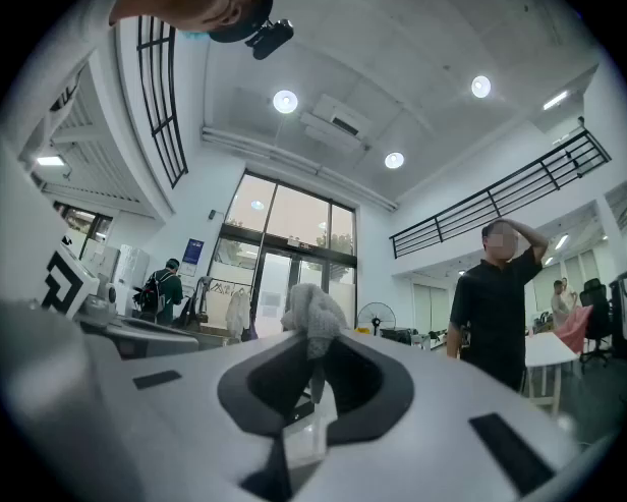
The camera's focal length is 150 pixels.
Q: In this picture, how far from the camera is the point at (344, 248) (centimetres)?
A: Close to 420.4 cm.
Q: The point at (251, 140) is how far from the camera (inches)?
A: I'd say 119.7 in.
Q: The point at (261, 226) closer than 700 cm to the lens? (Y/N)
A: Y
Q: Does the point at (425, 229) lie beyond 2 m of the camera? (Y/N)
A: Y
